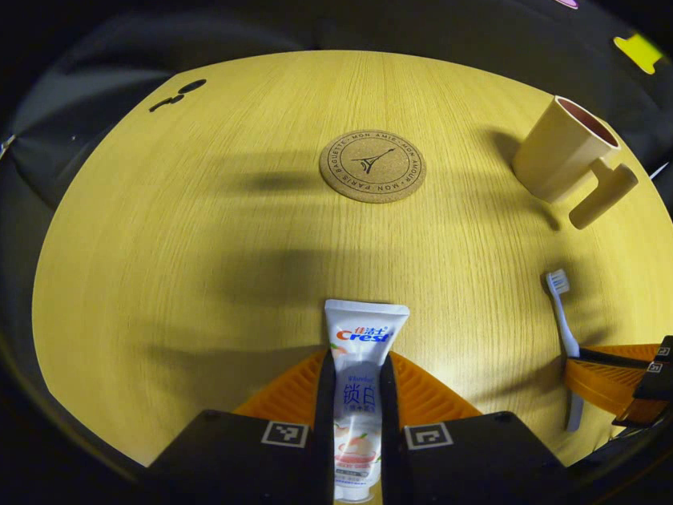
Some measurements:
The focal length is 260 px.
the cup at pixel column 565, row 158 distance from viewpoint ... 13.2 centimetres
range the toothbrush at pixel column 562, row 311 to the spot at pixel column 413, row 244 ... 14.7 centimetres
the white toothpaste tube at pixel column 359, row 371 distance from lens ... 12.2 centimetres
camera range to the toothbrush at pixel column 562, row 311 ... 14.4 centimetres
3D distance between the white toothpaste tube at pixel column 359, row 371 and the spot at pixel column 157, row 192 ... 23.8 centimetres
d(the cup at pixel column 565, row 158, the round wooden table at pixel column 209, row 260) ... 29.2 centimetres
